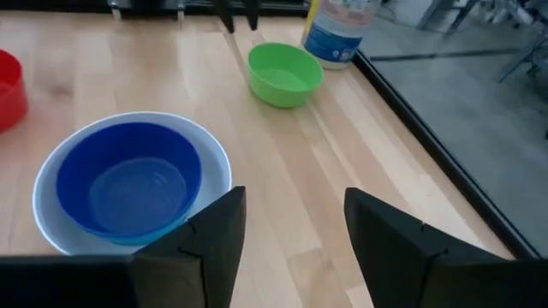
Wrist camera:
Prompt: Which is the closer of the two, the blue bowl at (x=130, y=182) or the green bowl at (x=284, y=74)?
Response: The blue bowl

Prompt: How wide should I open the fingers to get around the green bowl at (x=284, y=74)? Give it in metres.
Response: 0.119 metres

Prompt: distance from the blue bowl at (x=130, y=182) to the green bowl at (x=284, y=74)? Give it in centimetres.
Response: 30.6 centimetres

